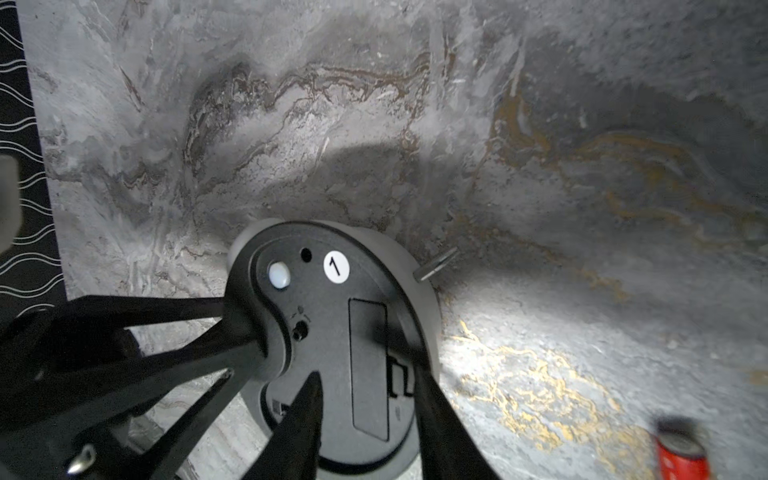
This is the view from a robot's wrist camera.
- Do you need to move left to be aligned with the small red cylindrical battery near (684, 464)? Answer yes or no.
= No
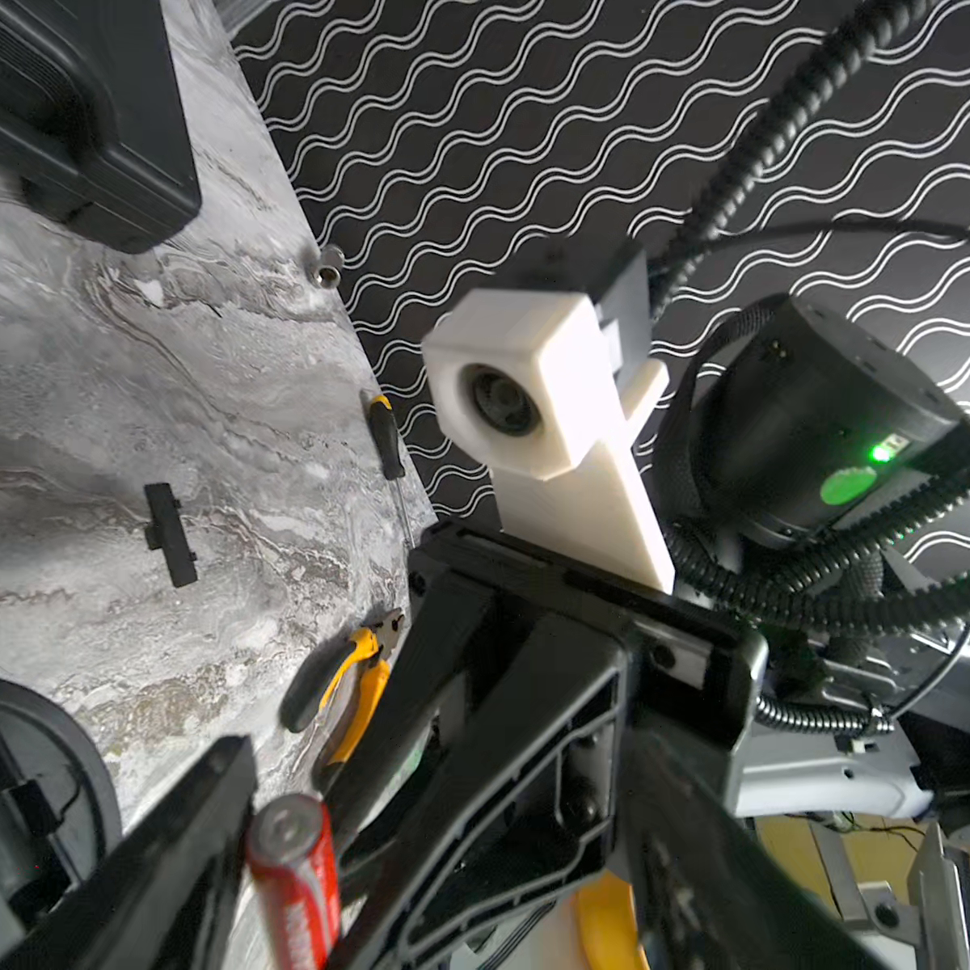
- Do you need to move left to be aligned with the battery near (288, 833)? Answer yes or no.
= Yes
